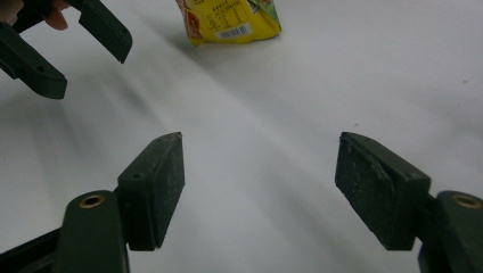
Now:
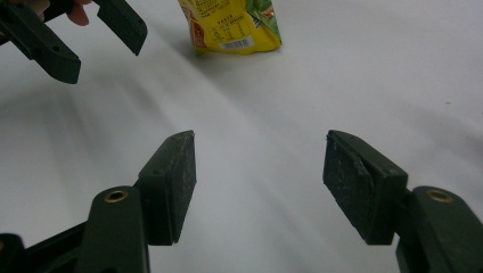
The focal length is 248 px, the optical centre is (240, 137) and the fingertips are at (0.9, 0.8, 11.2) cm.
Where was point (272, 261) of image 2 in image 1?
[281, 262]
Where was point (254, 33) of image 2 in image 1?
[252, 19]
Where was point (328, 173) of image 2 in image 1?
[341, 176]
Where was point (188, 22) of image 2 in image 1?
[182, 12]
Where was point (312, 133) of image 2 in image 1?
[319, 124]
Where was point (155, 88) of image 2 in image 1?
[145, 86]
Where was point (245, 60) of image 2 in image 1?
[243, 50]
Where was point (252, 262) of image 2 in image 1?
[257, 263]
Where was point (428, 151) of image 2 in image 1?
[446, 134]
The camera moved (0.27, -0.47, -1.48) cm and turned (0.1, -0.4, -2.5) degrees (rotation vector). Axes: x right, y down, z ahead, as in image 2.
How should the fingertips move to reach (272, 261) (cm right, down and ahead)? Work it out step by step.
In image 1: (281, 262)
Lens distortion: small
Without the rotation = (281, 262) rotated by (-0.1, 0.4, 2.5) degrees = (277, 264)
Shift in x = 277 - 272 = 5 px, too small to triangulate
Depth ~ 14.7 cm
Right of the camera = (x - centre x) * depth / focal length = (272 - 240) * 14.7 / 248 = 1.9 cm
Down from the camera = (y - centre y) * depth / focal length = (261 - 137) * 14.7 / 248 = 7.3 cm
From the fingertips = (right, down, depth) - fingertips = (1.9, 7.3, 14.7) - (0.9, 0.8, 11.2) = (1.0, 6.5, 3.5) cm
Between the fingers? no
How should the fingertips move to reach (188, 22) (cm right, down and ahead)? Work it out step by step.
In image 1: (182, 12)
Lens distortion: small
Without the rotation = (182, 12) rotated by (-0.1, 0.4, 2.5) degrees = (189, 10)
Shift in y = 10 - 22 = -12 px
Pixels from centre = 10 - 137 = -127 px
Depth = (focal length * move down - pixels from centre * move ahead) / shift = (248 * (-0.47) - (-127) * (-1.48)) / (-12) = (-116.56 - 187.96) / (-12) = -304.52 / (-12) = 25.4 cm
Right of the camera = (x - centre x) * depth / focal length = (188 - 240) * 25.4 / 248 = -5.3 cm
Down from the camera = (y - centre y) * depth / focal length = (22 - 137) * 25.4 / 248 = -11.8 cm
From the fingertips = (right, down, depth) - fingertips = (-5.3, -11.8, 25.4) - (0.9, 0.8, 11.2) = (-6.2, -12.6, 14.2) cm
Between the fingers? no
